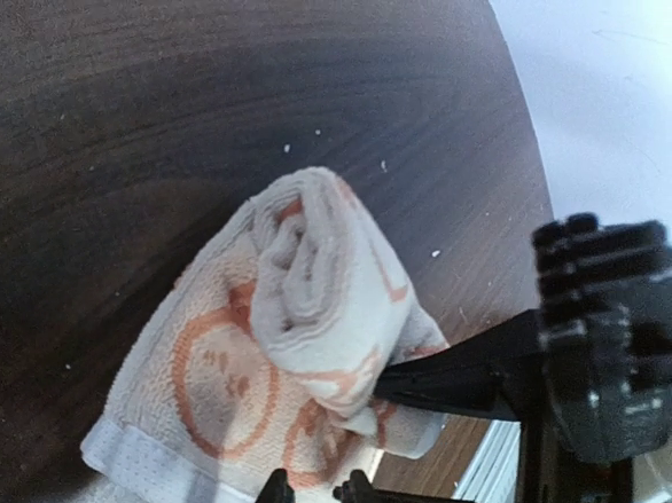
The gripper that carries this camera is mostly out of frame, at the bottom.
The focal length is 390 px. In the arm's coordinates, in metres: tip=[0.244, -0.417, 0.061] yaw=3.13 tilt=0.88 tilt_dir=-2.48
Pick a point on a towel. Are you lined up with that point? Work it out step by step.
Towel: pixel (248, 377)
Spot straight below the gripper: (250, 454)
Error right in the picture ≈ 0.001 m
Error up in the picture ≈ 0.026 m
Picture right, in the arm's axes = (cos(yaw), sin(yaw)) = (cos(3.13), sin(3.13)) = (-1.000, 0.012)
Picture up, in the arm's axes = (-sin(yaw), cos(yaw)) = (-0.012, -1.000)
Move = error right * picture right + error up * picture up = 0.001 * (-1.000, 0.012) + 0.026 * (-0.012, -1.000) = (-0.001, -0.026) m
New position = tip + move = (0.244, -0.417) + (-0.001, -0.026) = (0.243, -0.443) m
Length of the move = sqrt((-0.001)^2 + (-0.026)^2) = 0.026 m
Lined up (within 0.02 m)? 0.026 >= 0.02, so no
